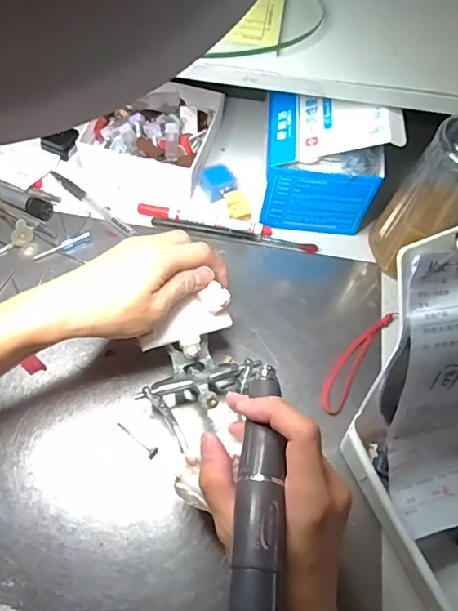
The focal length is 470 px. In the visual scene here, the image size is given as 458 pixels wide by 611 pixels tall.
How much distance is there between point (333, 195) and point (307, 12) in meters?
0.161

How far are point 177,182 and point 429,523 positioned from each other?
14.58 inches

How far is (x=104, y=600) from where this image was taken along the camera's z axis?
1.029ft

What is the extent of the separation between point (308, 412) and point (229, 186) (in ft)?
0.798

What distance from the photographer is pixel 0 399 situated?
0.374m

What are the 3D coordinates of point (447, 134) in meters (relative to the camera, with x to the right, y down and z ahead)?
(0.163, -0.128, 0.378)

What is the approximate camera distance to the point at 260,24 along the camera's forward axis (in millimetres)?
411

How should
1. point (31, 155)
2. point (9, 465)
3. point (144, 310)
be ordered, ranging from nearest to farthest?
point (144, 310)
point (9, 465)
point (31, 155)

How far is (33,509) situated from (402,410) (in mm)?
269

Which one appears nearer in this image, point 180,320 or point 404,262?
point 404,262

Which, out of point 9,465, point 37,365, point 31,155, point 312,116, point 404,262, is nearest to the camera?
point 404,262

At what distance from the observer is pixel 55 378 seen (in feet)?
1.269

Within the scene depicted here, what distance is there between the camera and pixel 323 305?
0.459m

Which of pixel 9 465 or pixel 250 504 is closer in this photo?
pixel 250 504

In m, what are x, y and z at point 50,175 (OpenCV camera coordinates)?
(-0.194, -0.140, 0.504)

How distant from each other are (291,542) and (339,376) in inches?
7.49

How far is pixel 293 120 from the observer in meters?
0.448

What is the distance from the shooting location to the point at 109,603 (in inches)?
12.34

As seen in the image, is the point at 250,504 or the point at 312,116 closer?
the point at 250,504

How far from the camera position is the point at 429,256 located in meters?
0.244

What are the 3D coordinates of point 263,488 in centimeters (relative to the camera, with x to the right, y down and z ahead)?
(1.8, 9.8, 25.2)

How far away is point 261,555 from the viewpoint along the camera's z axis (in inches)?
9.22

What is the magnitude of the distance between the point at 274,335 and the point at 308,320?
3.8 cm
